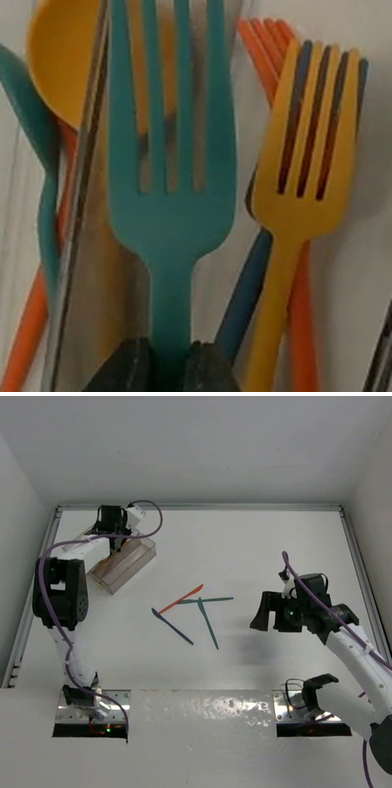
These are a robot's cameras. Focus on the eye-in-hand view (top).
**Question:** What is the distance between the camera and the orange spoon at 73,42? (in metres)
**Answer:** Somewhere near 0.202 metres.

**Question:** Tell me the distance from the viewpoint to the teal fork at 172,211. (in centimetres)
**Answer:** About 13.6 centimetres from the camera.

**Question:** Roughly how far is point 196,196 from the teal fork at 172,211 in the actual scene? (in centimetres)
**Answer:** Best guess: 0.5 centimetres.

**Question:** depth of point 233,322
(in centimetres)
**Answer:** 21.9 centimetres, roughly.

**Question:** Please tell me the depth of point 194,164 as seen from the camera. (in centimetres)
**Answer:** Somewhere near 13.6 centimetres.

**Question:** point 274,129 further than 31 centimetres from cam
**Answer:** No

